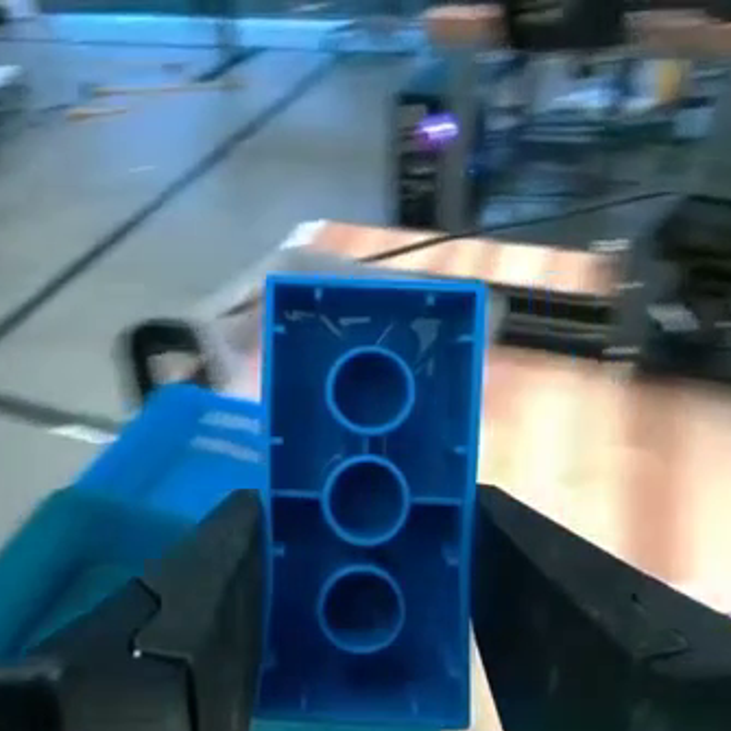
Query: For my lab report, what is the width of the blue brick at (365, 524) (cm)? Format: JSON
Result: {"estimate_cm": 2.9}
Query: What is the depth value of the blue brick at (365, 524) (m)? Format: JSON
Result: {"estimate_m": 0.103}
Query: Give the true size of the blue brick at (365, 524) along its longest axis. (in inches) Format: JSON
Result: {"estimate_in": 2.5}
